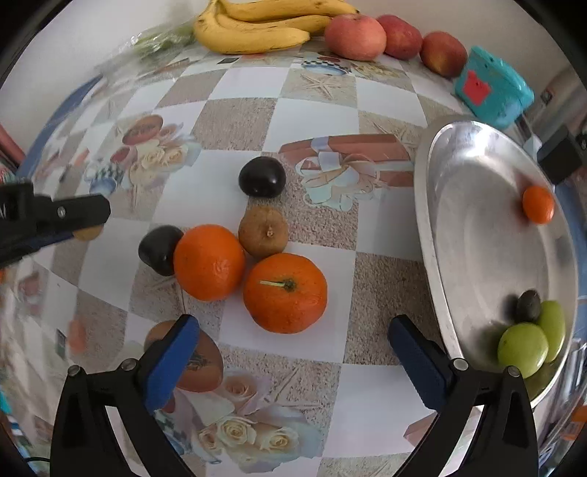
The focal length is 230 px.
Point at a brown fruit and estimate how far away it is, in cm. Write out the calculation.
Pixel: (263, 236)
Opposite edges: (238, 232), (288, 232)
Size in pixels = 288 - 238 = 50 px
Physical size: about 2.4 cm
Distance = focal length * physical size / size in pixels = 230 * 2.4 / 50 = 11.0 cm
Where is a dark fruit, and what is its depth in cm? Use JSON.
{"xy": [261, 178], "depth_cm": 11.5}
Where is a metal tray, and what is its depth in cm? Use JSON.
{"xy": [484, 254], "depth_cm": 12.0}
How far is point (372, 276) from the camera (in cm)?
11.8
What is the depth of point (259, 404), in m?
0.099
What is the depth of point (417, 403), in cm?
9.5
